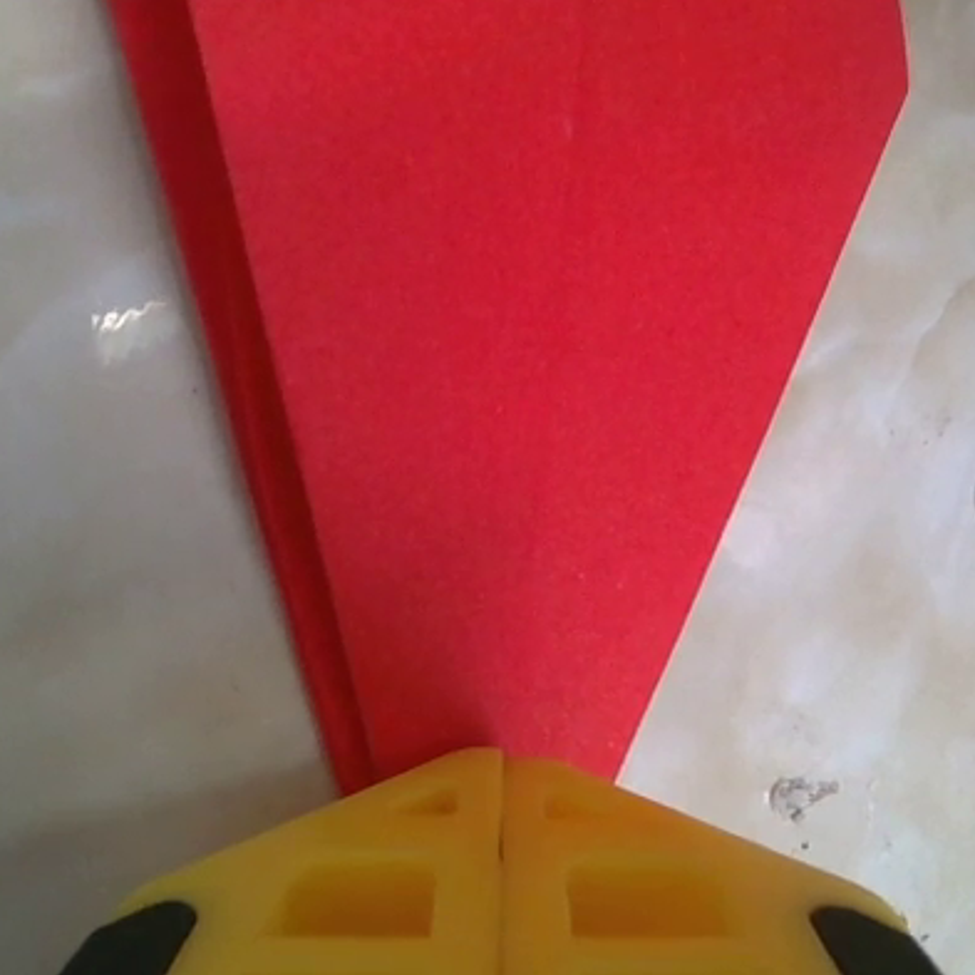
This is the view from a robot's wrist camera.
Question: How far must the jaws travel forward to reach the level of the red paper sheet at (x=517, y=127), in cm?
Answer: Roughly 2.8 centimeters.

